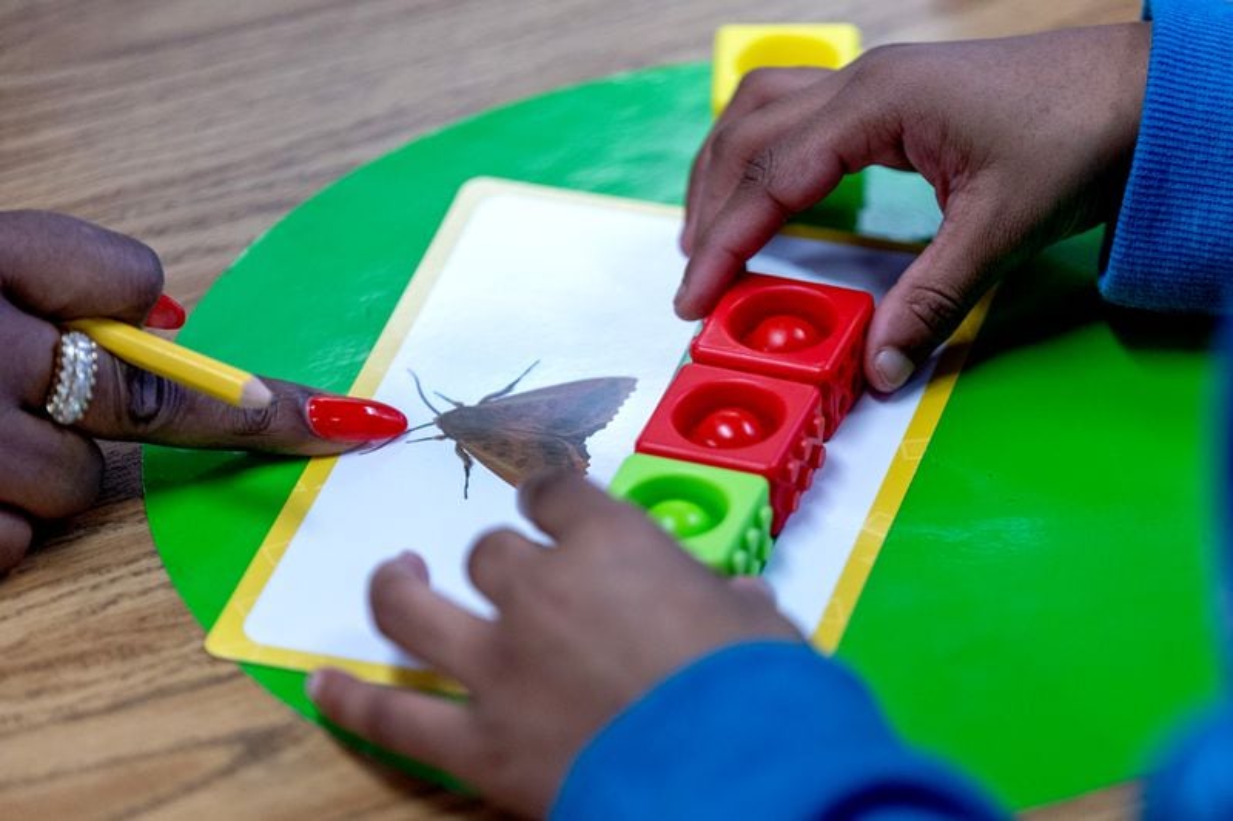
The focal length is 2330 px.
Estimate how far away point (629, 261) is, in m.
0.49
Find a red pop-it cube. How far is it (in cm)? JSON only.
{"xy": [742, 428], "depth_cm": 43.1}
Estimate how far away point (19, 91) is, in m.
0.56
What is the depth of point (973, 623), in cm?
40.4
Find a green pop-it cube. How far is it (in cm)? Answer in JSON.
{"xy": [703, 509], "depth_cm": 41.5}
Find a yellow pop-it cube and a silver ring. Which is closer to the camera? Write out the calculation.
Yellow pop-it cube: pixel (777, 51), depth ≈ 53.6 cm
Silver ring: pixel (73, 378), depth ≈ 43.1 cm
Comparison: 43.1 < 53.6
Closer: silver ring
